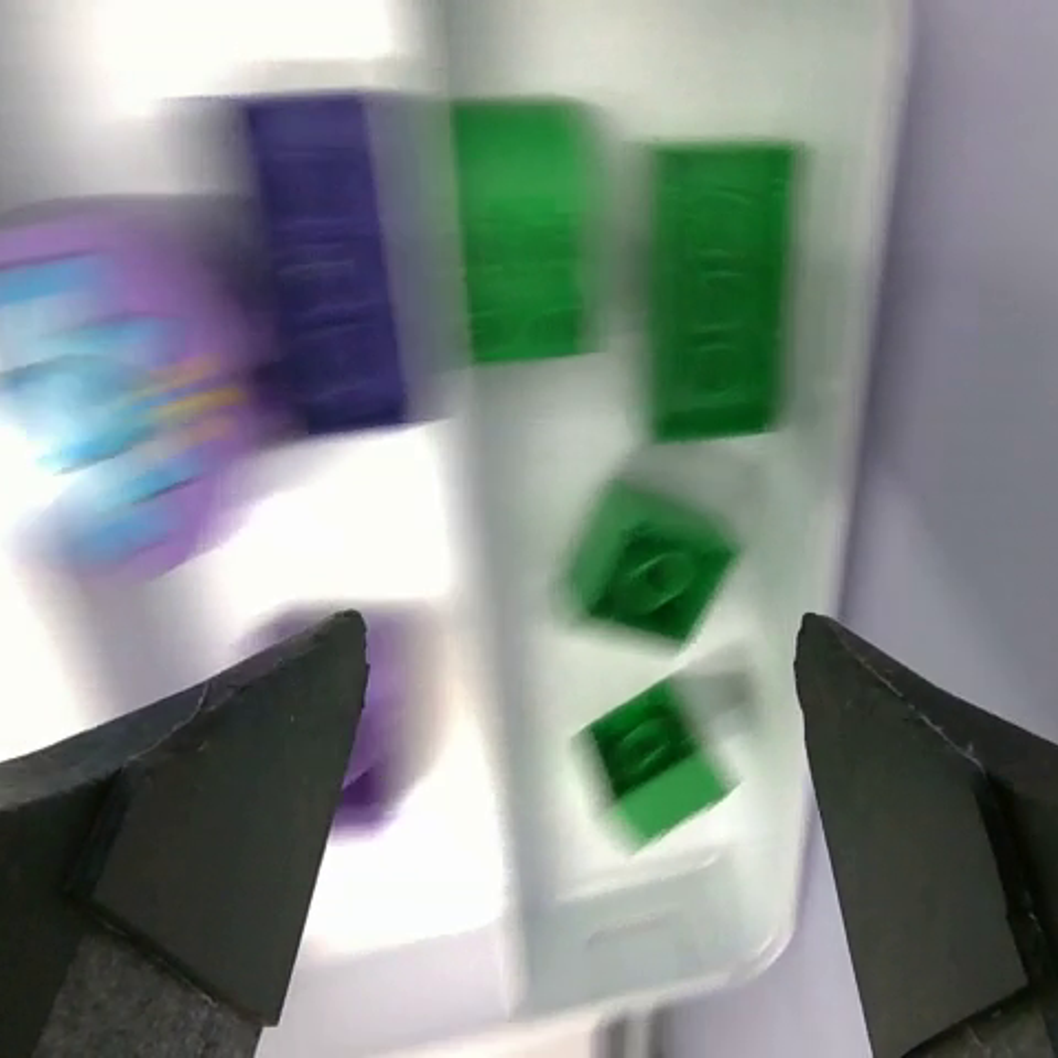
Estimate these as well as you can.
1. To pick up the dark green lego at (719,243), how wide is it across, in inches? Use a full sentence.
Side to side, the width of the dark green lego at (719,243) is about 1.2 inches.
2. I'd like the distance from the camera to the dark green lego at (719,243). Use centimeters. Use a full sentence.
From the viewpoint of this photo, the dark green lego at (719,243) is 18.4 centimeters away.
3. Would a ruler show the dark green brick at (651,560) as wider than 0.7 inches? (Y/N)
Y
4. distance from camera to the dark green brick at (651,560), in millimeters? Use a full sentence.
Looking through the camera, the dark green brick at (651,560) is about 203 millimeters away.
